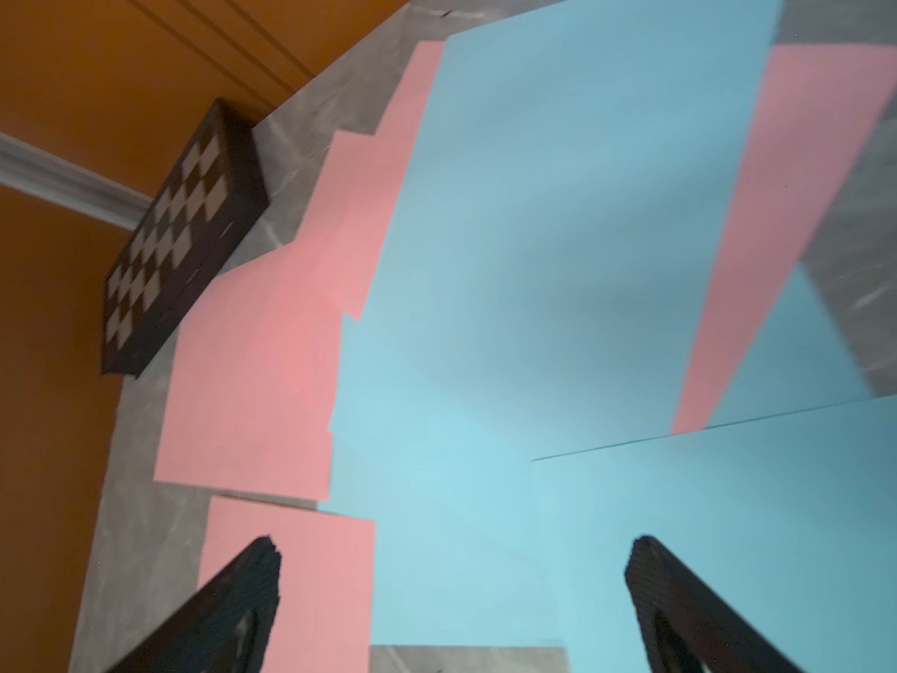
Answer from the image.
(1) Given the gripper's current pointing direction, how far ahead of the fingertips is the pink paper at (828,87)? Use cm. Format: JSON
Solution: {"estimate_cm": 12.7}
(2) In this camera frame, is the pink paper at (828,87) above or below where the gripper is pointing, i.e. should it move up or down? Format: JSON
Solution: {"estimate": "up"}
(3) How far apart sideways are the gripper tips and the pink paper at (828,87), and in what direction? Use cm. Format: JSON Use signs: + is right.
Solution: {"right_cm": 15.5}
